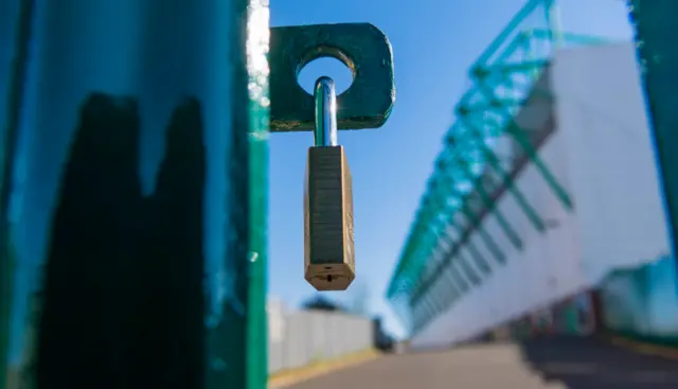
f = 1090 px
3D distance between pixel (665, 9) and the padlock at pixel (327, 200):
13 centimetres.
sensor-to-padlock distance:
36 centimetres.
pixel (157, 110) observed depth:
34 centimetres.
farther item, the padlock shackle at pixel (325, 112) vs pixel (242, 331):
The padlock shackle at pixel (325, 112).
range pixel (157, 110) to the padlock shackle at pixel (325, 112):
8 centimetres.
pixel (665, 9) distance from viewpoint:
36 centimetres.
